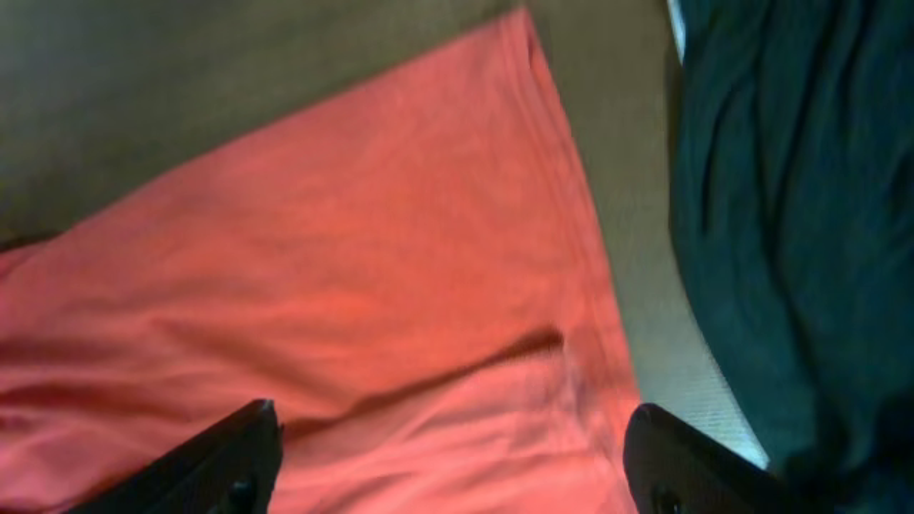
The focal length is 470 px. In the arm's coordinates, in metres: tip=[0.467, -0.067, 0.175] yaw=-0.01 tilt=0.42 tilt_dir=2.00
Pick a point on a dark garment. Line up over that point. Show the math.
Dark garment: at (794, 164)
Spot straight below the gripper: (513, 298)
Error right in the picture ≈ 0.140 m
Error up in the picture ≈ 0.073 m
Picture right, in the arm's axes = (cos(yaw), sin(yaw)) = (cos(-0.01), sin(-0.01)) = (1.000, -0.010)
Picture up, in the arm's axes = (-sin(yaw), cos(yaw)) = (0.010, 1.000)
Move = error right · picture right + error up · picture up = 0.140 · (1.000, -0.010) + 0.073 · (0.010, 1.000) = (0.141, 0.072) m
Target = tip + move = (0.467, -0.067) + (0.141, 0.072) = (0.608, 0.005) m
Length of the move = √(0.141² + 0.072²) = 0.158 m
Already lined up (within 0.02 m)? 0.158 ≥ 0.02, so no
